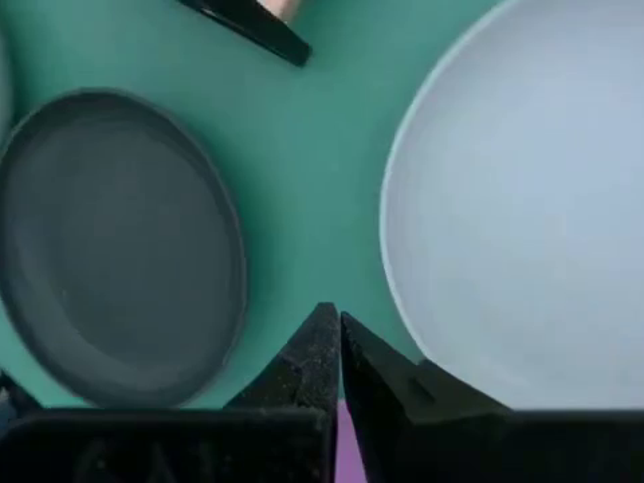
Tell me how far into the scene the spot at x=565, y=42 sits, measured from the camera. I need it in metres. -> 0.181 metres.
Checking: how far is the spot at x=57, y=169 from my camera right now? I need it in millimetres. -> 268 millimetres.
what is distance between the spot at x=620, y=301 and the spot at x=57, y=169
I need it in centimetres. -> 31.6 centimetres.
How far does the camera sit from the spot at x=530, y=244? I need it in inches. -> 7.8 inches.
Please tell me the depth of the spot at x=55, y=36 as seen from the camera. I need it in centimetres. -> 25.2 centimetres.
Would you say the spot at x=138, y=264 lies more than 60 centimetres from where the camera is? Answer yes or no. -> No.
